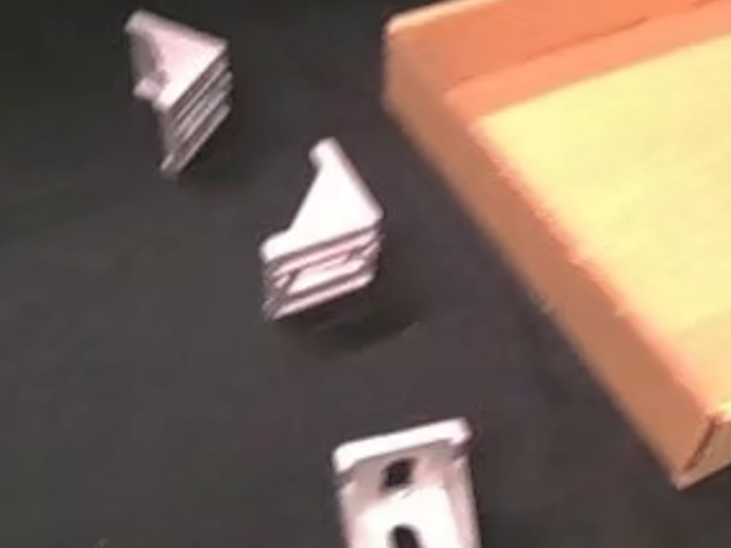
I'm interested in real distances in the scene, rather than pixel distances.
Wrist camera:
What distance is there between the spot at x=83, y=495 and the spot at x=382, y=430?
0.092 m
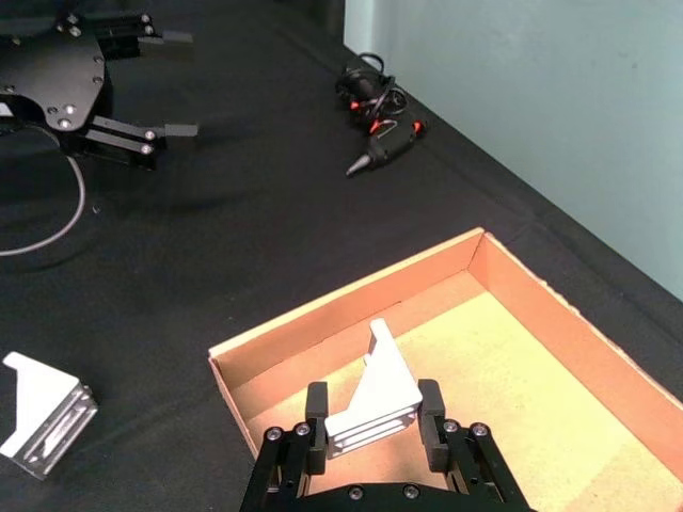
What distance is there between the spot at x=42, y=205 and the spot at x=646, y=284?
0.479 m
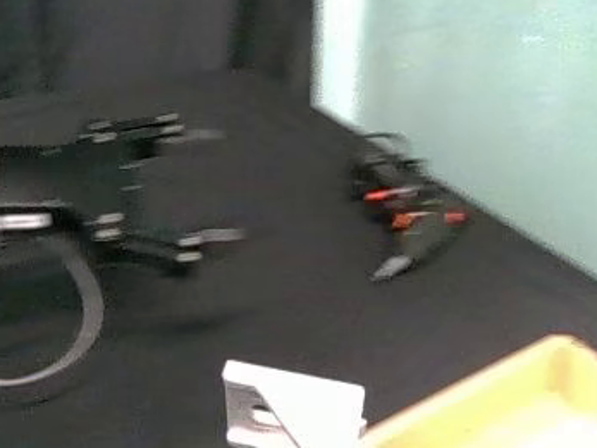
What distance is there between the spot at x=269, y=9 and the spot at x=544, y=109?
0.399 m
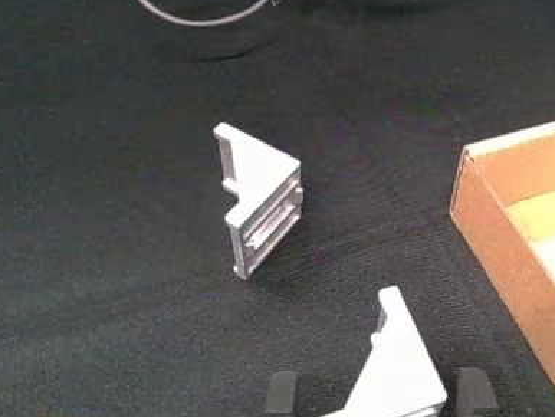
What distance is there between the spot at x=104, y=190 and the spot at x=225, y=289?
0.079 m
